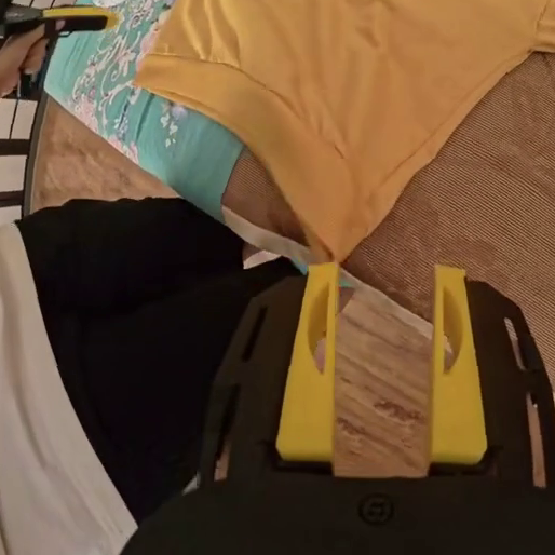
### From this vantage point, how far off is the spot at pixel (427, 166)? Tell me briefly.
The depth of the spot at pixel (427, 166) is 257 mm.

### what is distance of the spot at pixel (429, 143) to the camera
Tell me briefly.
The camera is separated from the spot at pixel (429, 143) by 248 mm.

### Is the spot at pixel (120, 176) more in the foreground than the spot at pixel (335, 12)?
No

